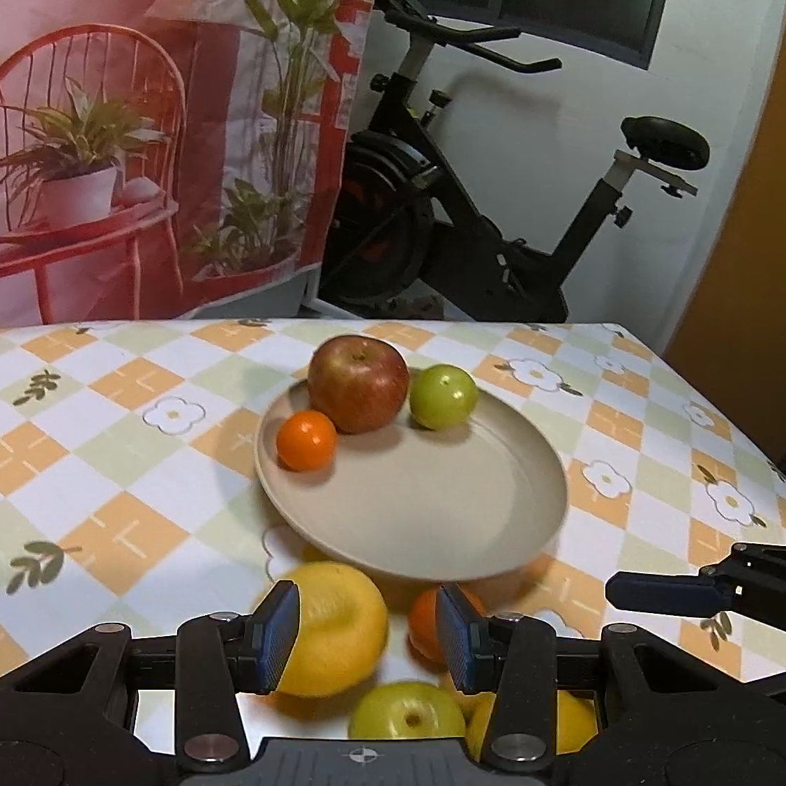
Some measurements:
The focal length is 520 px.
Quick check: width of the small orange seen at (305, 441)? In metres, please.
0.04m
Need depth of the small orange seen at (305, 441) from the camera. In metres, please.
0.30m
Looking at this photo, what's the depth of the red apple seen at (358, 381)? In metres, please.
0.32m
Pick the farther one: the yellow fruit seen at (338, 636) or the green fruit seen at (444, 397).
the green fruit
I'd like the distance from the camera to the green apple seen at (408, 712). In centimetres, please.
18cm
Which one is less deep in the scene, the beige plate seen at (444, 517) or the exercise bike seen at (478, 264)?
the beige plate
